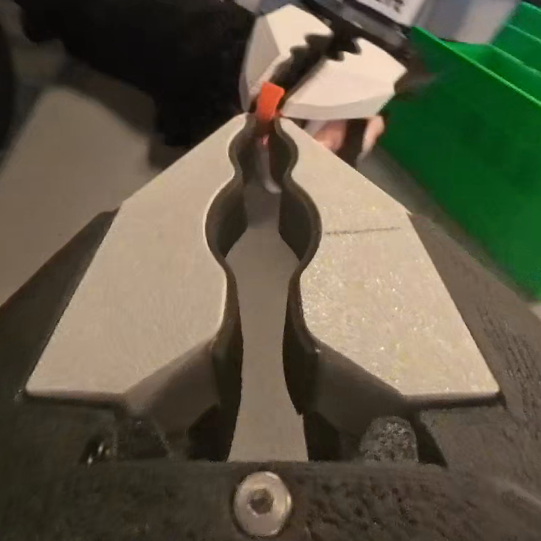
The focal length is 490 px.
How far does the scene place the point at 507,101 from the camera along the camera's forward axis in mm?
265

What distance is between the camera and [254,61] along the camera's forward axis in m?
0.161

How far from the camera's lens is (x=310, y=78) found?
0.501ft

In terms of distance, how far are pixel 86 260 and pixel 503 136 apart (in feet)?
0.871

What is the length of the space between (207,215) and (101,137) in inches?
10.47

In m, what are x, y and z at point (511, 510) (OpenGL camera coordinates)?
(0.024, -0.023, -0.056)

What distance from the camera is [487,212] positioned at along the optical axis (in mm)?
307

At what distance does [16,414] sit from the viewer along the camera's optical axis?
6.8 cm

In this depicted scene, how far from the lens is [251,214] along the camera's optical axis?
0.982 ft

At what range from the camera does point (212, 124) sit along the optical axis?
353 mm

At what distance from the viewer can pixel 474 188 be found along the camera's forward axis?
31.2 cm

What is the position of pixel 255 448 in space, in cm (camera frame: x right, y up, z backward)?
(-0.6, -6.3, -20.6)

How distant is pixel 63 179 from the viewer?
0.290 m

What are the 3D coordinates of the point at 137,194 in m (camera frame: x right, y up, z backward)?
(-0.028, 0.017, -0.100)

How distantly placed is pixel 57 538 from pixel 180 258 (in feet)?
0.143
